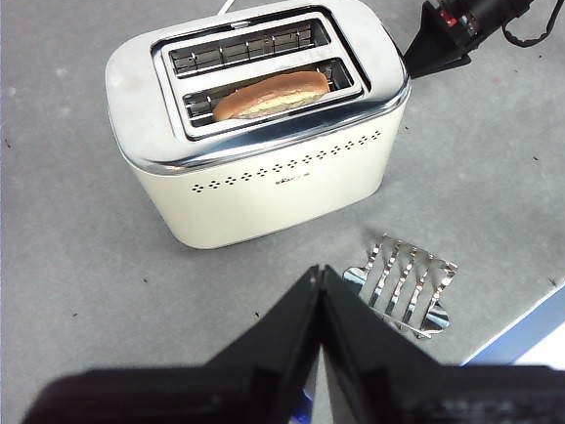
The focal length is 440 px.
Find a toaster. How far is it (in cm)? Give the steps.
Pixel: (233, 180)
Endpoints: (136, 174), (394, 44)
Size in pixels = sqrt((394 - 136)**2 + (174 - 44)**2) = 289 px
True size ~ 24.3 cm
Depth = focal length * true size / size in pixels = 440 * 24.3 / 289 = 37.0 cm
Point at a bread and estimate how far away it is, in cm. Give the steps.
Pixel: (281, 92)
Endpoints: (213, 111), (325, 80)
Size in pixels = sqrt((325 - 213)**2 + (111 - 80)**2) = 116 px
True size ~ 9.6 cm
Depth = focal length * true size / size in pixels = 440 * 9.6 / 116 = 36.4 cm
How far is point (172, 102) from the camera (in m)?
0.350
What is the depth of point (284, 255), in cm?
48.6
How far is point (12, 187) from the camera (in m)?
0.514
